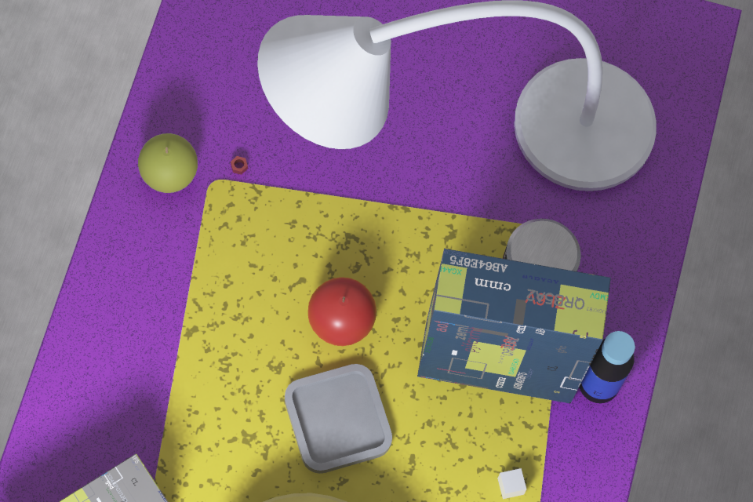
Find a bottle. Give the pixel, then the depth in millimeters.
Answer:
(609, 368), 2002 millimeters

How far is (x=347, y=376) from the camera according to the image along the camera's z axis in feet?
6.83

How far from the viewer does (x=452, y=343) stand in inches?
77.84

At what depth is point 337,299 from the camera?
80.61 inches

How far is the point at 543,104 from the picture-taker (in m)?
2.19

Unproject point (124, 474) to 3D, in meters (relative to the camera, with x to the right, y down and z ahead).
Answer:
(-0.239, 0.211, 1.950)

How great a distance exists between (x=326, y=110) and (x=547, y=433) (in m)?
0.42

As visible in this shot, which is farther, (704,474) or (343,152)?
(704,474)

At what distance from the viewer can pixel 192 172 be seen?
6.951ft

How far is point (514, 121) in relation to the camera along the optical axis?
7.218ft

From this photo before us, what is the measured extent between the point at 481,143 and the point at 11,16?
1123 mm

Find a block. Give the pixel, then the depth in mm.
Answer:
(511,483), 2034 mm

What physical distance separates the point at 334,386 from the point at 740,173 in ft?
3.79

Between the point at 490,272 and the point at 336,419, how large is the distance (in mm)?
258

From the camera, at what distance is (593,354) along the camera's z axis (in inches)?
76.29

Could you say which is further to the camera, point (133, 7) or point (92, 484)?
point (133, 7)

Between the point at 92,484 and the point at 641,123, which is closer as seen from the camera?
the point at 92,484

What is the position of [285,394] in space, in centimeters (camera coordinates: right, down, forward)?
(-9.2, 14.4, 206.3)

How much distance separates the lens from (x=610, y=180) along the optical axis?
2164mm
